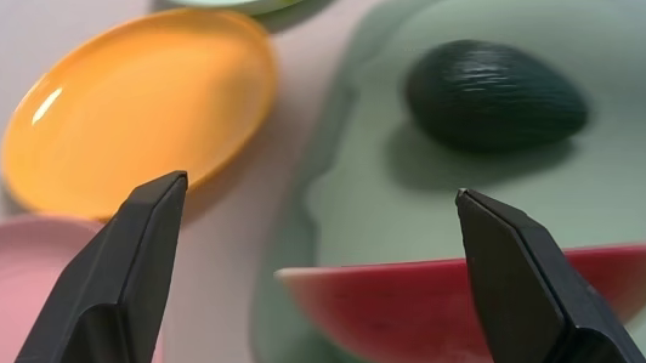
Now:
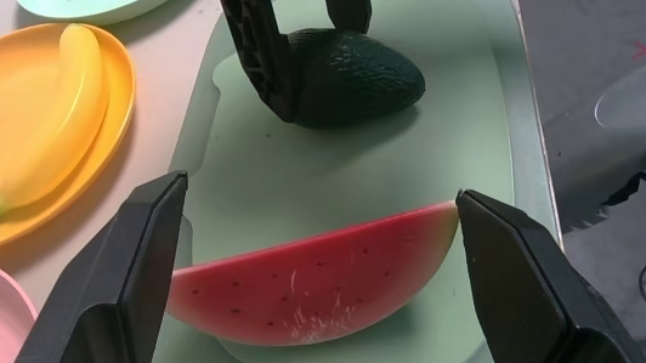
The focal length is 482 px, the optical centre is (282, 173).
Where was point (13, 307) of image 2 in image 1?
hidden
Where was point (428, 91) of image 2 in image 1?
[592, 124]
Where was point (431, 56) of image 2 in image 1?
[597, 86]
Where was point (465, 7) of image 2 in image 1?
[642, 38]
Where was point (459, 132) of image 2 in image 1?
[630, 173]
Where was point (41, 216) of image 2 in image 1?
hidden
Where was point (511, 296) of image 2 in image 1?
on the gripper
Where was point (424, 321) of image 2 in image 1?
out of view
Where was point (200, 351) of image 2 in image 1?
out of view
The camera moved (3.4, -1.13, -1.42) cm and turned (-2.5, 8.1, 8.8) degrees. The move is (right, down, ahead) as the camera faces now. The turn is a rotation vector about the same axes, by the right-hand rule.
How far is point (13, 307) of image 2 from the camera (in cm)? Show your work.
Match in image 1: hidden, so can't triangulate
Depth by eye: about 24.0 cm
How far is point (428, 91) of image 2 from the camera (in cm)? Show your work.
Match in image 1: (592, 124)
Lens distortion: small
Corrected for the turn = (592, 124) rotated by (2.5, -8.1, -8.8) degrees = (494, 68)
Shift in x = 494 - 428 = 66 px
Pixels from centre = 494 - 282 = 212 px
Depth = (focal length * move right - pixels from centre * move ahead) / shift = (482 * 3.4 - 212 * (-1.42)) / 66 = (1638.8 - (-301.04)) / 66 = 1939.84 / 66 = 29.4 cm
